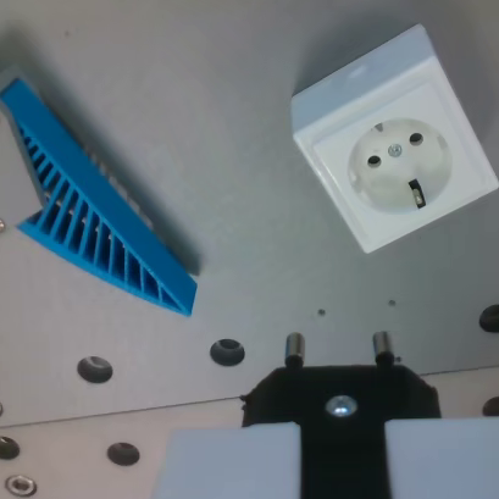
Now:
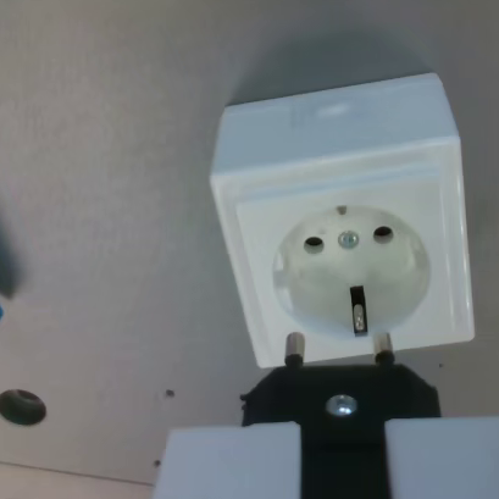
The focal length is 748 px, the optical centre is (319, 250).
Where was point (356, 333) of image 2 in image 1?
[419, 207]
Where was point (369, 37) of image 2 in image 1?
[367, 17]
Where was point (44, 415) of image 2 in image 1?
[244, 354]
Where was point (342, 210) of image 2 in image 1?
[379, 127]
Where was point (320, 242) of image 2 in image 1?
[377, 159]
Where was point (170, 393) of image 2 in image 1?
[322, 312]
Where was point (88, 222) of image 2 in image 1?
[231, 206]
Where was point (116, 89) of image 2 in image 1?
[222, 110]
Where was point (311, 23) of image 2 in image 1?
[327, 22]
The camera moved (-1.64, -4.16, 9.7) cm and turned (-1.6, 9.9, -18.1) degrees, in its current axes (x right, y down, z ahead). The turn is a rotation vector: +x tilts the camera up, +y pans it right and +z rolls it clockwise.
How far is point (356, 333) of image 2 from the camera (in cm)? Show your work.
In image 1: (419, 207)
Lens distortion: small
Corrected for the turn = (419, 207) rotated by (1.6, -9.9, 18.1) degrees = (303, 200)
Parallax in y = 200 − 333 = -133 px
Pixels from centre = 200 − 250 = -50 px
Depth = (focal length × move down − pixels from centre × move ahead) / parallax = (748 × (-4.16) − (-50) × 9.7) / (-133) = (-3111.68 − (-485)) / (-133) = -2626.68 / (-133) = 19.7 cm
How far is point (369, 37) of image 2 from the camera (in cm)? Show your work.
In image 1: (367, 17)
Lens distortion: small
Corrected for the turn = (367, 17) rotated by (1.6, -9.9, 18.1) degrees = (313, 2)
Parallax in x = 313 − 369 = -56 px
Pixels from centre = 313 − 319 = -6 px
Depth = (focal length × move right − pixels from centre × move ahead) / parallax = (748 × (-1.64) − (-6) × 9.7) / (-56) = (-1226.72 − (-58.2)) / (-56) = -1168.52 / (-56) = 20.9 cm
